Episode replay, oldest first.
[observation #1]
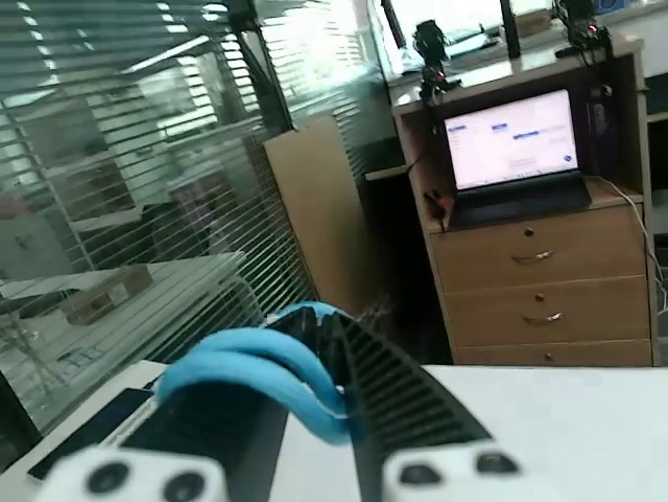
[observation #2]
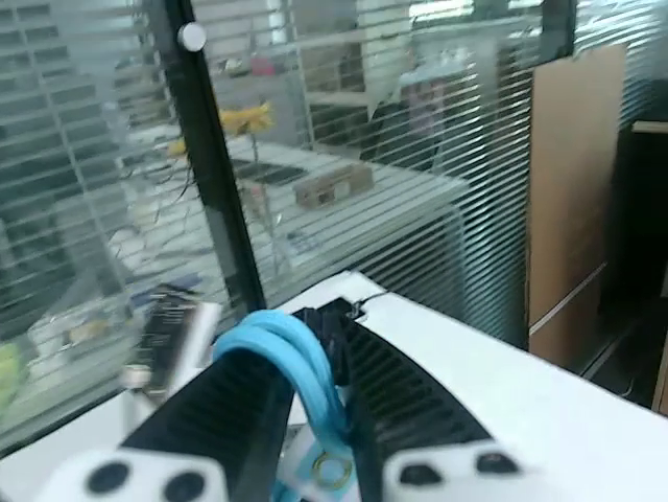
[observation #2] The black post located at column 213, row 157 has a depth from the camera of 0.70 meters.
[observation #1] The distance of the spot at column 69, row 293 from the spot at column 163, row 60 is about 0.49 meters.
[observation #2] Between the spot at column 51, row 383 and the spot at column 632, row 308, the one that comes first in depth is the spot at column 51, row 383.
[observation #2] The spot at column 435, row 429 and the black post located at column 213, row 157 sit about 0.67 meters from each other.
